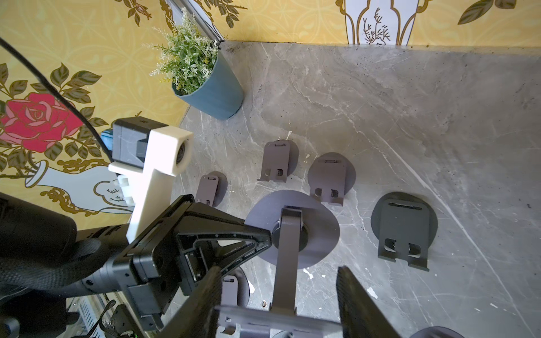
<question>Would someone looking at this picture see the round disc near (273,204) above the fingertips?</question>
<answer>Yes.</answer>
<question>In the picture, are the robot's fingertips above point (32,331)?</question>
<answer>Yes.</answer>
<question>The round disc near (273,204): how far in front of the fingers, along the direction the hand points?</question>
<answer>Approximately 73 mm.</answer>
